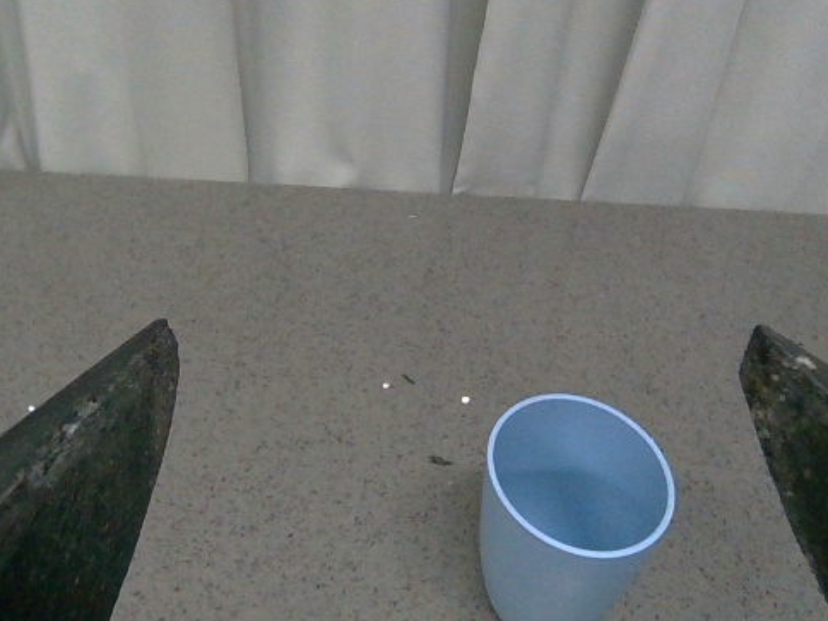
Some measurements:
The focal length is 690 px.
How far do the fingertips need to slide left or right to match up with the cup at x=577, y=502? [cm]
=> 8.3 centimetres right
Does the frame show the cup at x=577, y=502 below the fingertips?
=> yes
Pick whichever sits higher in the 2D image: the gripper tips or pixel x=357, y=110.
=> pixel x=357, y=110
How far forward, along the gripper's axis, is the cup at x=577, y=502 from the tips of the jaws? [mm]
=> 146 millimetres
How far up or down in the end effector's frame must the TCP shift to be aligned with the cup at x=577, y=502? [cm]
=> 22.6 centimetres down
